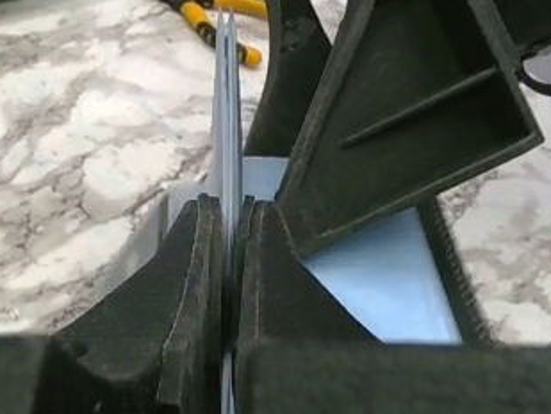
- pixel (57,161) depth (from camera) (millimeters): 419
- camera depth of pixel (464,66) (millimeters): 197
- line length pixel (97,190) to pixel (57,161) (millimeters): 32
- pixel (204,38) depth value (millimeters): 539
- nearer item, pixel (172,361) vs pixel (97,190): pixel (172,361)
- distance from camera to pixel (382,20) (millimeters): 195
